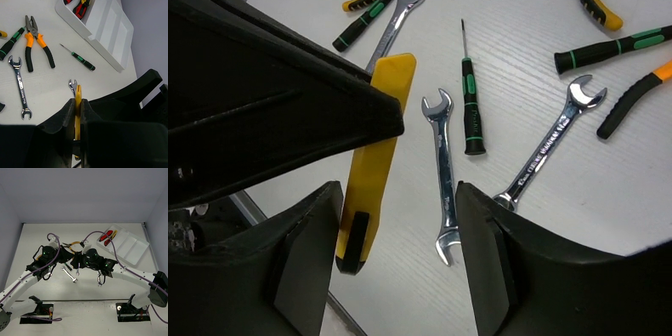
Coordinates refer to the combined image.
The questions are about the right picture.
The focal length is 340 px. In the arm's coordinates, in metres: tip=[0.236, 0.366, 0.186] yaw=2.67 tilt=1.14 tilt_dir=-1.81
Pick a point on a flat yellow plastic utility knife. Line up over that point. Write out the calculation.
Flat yellow plastic utility knife: at (378, 146)
Going straight down, the gripper lands at: (397, 189)
Error right in the picture ≈ 0.007 m, after correcting for the viewing angle (in raw pixels, the point is left of the landing spot)
Error up in the picture ≈ 0.013 m
Picture right, in the arm's axes = (cos(yaw), sin(yaw)) = (cos(2.67), sin(2.67)) = (-0.891, 0.454)
Picture up, in the arm's axes = (-sin(yaw), cos(yaw)) = (-0.454, -0.891)
Move = error right × picture right + error up × picture up = 0.007 × (-0.891, 0.454) + 0.013 × (-0.454, -0.891) = (-0.012, -0.008) m
Goal = tip + move = (0.236, 0.366) + (-0.012, -0.008) = (0.224, 0.358) m
Length of the move = √((-0.012)² + (-0.008)²) = 0.014 m
Lined up before moving (within 0.02 m)? 0.014 < 0.02, so yes
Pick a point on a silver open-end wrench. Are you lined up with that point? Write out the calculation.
Silver open-end wrench: at (443, 174)
Going straight down, the gripper lands at: (397, 189)
Error right in the picture ≈ -0.042 m, after correcting for the viewing angle (in raw pixels, the point is right of the landing spot)
Error up in the picture ≈ 0.029 m
Picture right, in the arm's axes = (cos(yaw), sin(yaw)) = (cos(2.67), sin(2.67)) = (-0.891, 0.454)
Picture up, in the arm's axes = (-sin(yaw), cos(yaw)) = (-0.454, -0.891)
Move = error right × picture right + error up × picture up = -0.042 × (-0.891, 0.454) + 0.029 × (-0.454, -0.891) = (0.024, -0.045) m
Goal = tip + move = (0.236, 0.366) + (0.024, -0.045) = (0.260, 0.321) m
Length of the move = √(0.024² + (-0.045)²) = 0.051 m
Lined up (within 0.02 m)? 0.051 ≥ 0.02, so no
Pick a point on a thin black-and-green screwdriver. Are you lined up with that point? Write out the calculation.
Thin black-and-green screwdriver: at (468, 96)
Going straight down, the gripper lands at: (397, 189)
Error right in the picture ≈ -0.011 m, after correcting for the viewing angle (in raw pixels, the point is right of the landing spot)
Error up in the picture ≈ 0.102 m
Picture right, in the arm's axes = (cos(yaw), sin(yaw)) = (cos(2.67), sin(2.67)) = (-0.891, 0.454)
Picture up, in the arm's axes = (-sin(yaw), cos(yaw)) = (-0.454, -0.891)
Move = error right × picture right + error up × picture up = -0.011 × (-0.891, 0.454) + 0.102 × (-0.454, -0.891) = (-0.037, -0.096) m
Goal = tip + move = (0.236, 0.366) + (-0.037, -0.096) = (0.199, 0.270) m
Length of the move = √((-0.037)² + (-0.096)²) = 0.103 m
Lined up (within 0.02 m)? 0.103 ≥ 0.02, so no
